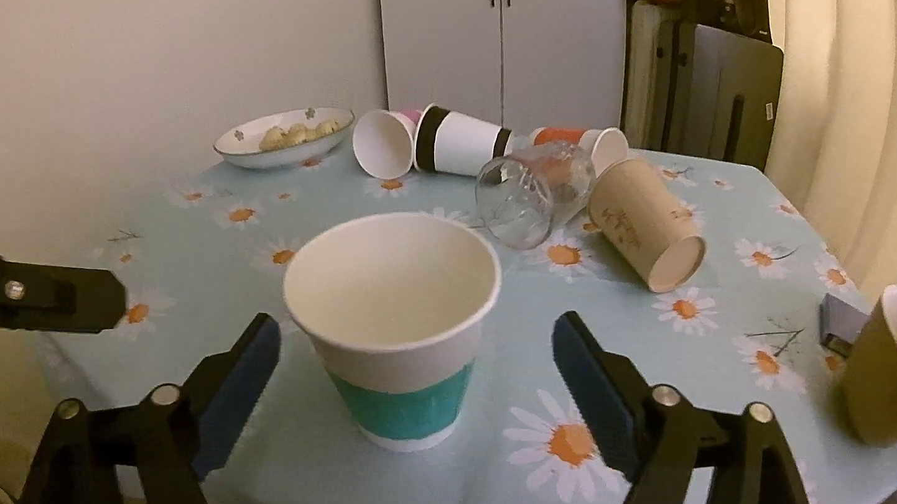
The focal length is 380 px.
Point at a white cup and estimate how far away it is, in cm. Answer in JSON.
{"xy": [385, 134], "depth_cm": 40.0}
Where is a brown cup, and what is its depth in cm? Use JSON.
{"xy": [637, 212], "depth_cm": 22.9}
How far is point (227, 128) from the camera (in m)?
0.839
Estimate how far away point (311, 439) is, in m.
0.160
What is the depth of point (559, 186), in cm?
27.0
